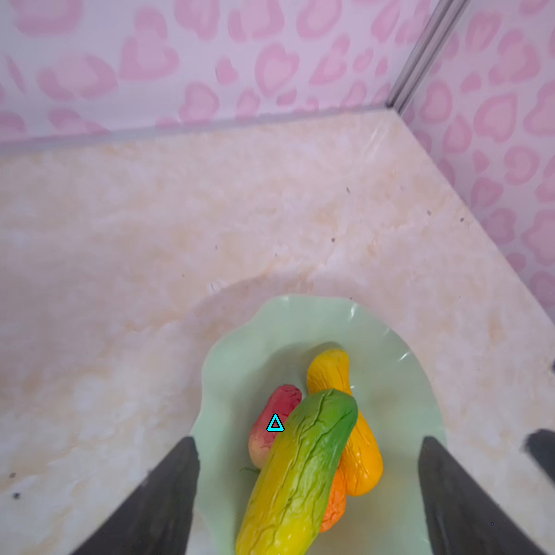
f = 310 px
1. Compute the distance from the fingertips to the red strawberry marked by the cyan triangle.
Approx. 0.175 m
